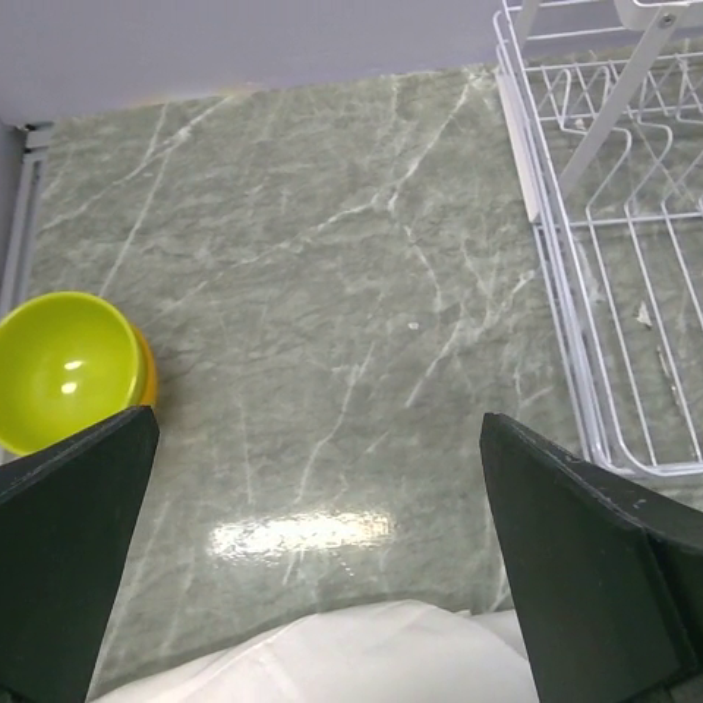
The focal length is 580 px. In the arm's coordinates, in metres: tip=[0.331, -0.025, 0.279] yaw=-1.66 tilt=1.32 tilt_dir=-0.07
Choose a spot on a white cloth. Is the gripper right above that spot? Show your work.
White cloth: at (407, 651)
Where the gripper would land: (357, 547)
Error right in the image ≈ 0.031 m
Error up in the image ≈ -0.062 m
Image right, in the arm's axes = (cos(yaw), sin(yaw)) = (cos(-1.66), sin(-1.66)) = (-0.089, -0.996)
Image up, in the arm's axes = (-sin(yaw), cos(yaw)) = (0.996, -0.089)
Move = error right * image right + error up * image up = 0.031 * (-0.089, -0.996) + (-0.062) * (0.996, -0.089) = (-0.065, -0.025) m
Goal = tip + move = (0.331, -0.025) + (-0.065, -0.025) = (0.266, -0.050) m
Distance to move = sqrt((-0.065)^2 + (-0.025)^2) = 0.070 m
Lined up (within 0.02 m)? 0.070 >= 0.02, so no
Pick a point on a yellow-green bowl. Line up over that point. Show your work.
Yellow-green bowl: at (59, 365)
Where the gripper would land: (357, 547)
Error right in the image ≈ -0.214 m
Error up in the image ≈ 0.118 m
Image right, in the arm's axes = (cos(yaw), sin(yaw)) = (cos(-1.66), sin(-1.66)) = (-0.089, -0.996)
Image up, in the arm's axes = (-sin(yaw), cos(yaw)) = (0.996, -0.089)
Move = error right * image right + error up * image up = -0.214 * (-0.089, -0.996) + 0.118 * (0.996, -0.089) = (0.137, 0.203) m
Goal = tip + move = (0.331, -0.025) + (0.137, 0.203) = (0.468, 0.178) m
Distance to move = sqrt(0.137^2 + 0.203^2) = 0.245 m
Lined up before the move (within 0.02 m)? 0.245 >= 0.02, so no
